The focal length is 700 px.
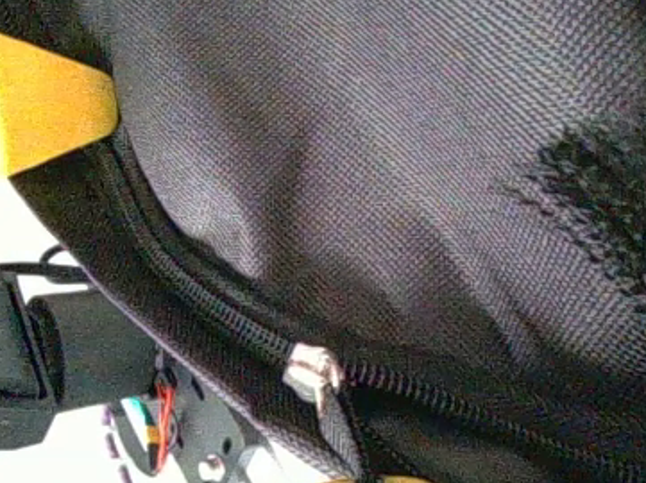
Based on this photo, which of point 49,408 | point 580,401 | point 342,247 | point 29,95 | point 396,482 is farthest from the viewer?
point 49,408

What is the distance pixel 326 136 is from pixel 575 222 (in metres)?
0.05

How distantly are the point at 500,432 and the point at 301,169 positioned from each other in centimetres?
6.4

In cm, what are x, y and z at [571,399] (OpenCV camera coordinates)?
(4.3, 2.8, 11.9)

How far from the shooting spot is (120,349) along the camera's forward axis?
14.34 inches

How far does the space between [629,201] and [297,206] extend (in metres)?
0.07

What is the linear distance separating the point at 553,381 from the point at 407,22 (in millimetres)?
69

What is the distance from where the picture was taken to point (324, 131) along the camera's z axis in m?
0.14

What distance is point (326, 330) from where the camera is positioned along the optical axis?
0.452 feet

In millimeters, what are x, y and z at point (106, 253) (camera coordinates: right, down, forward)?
(-51, 3, 168)

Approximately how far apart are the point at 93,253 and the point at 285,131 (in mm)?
58

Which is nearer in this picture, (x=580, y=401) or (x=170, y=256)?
(x=580, y=401)

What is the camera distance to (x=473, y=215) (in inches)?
4.92

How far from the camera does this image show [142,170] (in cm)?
17.2

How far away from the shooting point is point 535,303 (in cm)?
11.9

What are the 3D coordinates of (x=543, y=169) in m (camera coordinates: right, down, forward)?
(0.036, -0.012, 0.111)

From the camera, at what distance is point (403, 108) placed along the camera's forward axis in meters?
0.13

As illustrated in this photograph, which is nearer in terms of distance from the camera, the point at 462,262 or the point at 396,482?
the point at 396,482

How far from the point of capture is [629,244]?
104 mm

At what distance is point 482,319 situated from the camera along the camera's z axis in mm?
127

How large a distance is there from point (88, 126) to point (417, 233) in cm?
9.3

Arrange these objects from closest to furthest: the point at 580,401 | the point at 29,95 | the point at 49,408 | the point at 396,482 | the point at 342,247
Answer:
the point at 396,482 < the point at 580,401 < the point at 342,247 < the point at 29,95 < the point at 49,408

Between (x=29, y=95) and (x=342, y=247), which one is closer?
(x=342, y=247)
